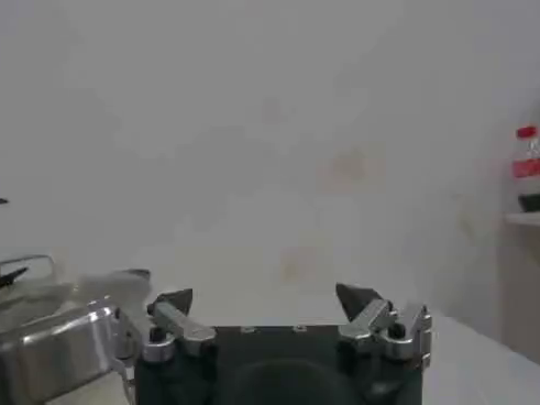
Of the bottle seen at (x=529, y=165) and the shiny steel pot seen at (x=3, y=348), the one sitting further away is the bottle.
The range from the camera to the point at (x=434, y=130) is 78 centimeters.
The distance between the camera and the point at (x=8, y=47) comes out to 62 centimeters.
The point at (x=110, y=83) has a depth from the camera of 66 centimeters.
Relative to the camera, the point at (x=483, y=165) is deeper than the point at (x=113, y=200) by 12 centimeters.
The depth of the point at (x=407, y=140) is 77 centimeters.
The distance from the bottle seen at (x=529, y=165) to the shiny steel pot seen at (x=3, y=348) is 88 centimeters.
